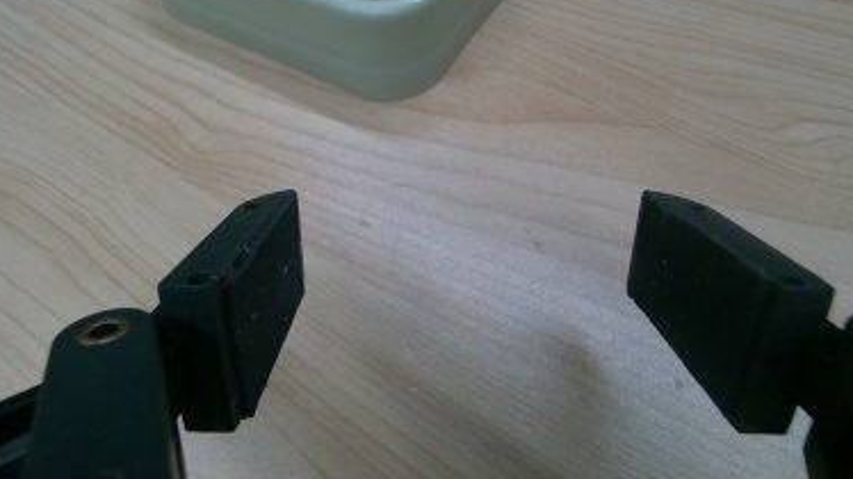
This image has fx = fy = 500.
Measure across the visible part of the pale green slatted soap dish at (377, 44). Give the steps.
Real size ≈ 11.8 cm
Edges: (172, 15), (486, 15)
Size in the image = 486 − 172 = 314 px
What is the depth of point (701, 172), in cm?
14.3
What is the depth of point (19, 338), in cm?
12.6
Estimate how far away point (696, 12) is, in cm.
17.9
